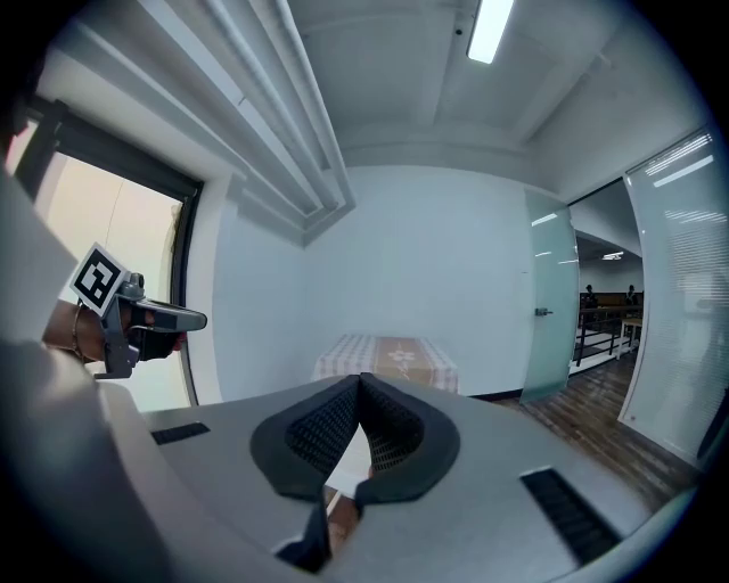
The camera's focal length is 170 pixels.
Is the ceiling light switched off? No, it's lit.
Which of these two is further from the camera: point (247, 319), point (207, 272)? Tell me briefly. Point (247, 319).
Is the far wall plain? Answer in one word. Yes
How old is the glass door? The photo can't show how old the glass door is.
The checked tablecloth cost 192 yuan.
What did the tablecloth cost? The tablecloth cost 192 yuan.
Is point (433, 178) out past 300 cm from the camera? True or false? false
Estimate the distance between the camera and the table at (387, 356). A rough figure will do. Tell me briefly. It's about 101 cm away.
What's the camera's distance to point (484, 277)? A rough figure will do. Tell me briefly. 143 cm.
